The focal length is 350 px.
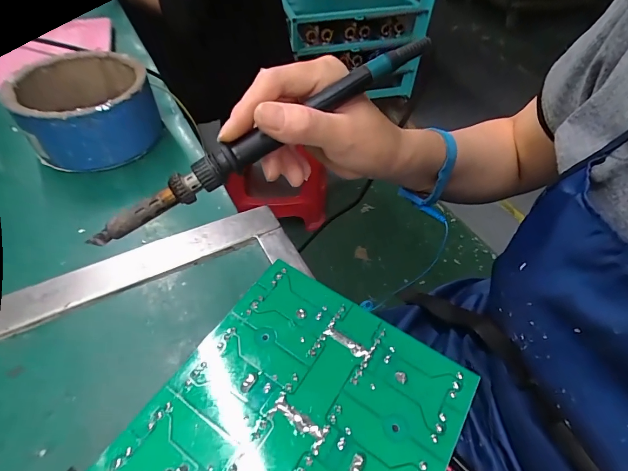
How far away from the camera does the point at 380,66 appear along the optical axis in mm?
209

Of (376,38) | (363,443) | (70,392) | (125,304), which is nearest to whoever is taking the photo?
(363,443)

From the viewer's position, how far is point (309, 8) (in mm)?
1415

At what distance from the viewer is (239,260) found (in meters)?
0.287

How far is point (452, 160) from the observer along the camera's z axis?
0.303 metres

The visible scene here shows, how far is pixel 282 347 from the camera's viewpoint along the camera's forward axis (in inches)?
7.28

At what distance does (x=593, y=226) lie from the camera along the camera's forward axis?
0.543 ft

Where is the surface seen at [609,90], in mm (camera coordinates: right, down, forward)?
(165, -81, 195)

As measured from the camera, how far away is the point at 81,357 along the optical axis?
9.18 inches

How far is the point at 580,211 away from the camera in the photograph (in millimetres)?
172

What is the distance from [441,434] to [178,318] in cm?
18.6

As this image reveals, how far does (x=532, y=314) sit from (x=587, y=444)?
7.1 centimetres

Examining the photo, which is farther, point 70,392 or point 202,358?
point 70,392

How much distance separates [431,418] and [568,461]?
138mm

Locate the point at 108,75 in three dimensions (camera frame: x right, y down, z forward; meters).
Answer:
(-0.222, -0.173, 0.377)

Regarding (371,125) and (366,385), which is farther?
(371,125)

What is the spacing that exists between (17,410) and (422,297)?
0.373 m

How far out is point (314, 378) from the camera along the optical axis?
0.576ft

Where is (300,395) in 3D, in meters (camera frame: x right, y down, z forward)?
(-0.006, 0.078, 0.170)

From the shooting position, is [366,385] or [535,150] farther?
[535,150]

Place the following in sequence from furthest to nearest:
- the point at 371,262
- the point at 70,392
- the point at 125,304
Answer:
the point at 371,262 > the point at 125,304 > the point at 70,392

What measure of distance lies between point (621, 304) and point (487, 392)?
16.1cm

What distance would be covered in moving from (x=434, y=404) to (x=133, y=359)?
192mm
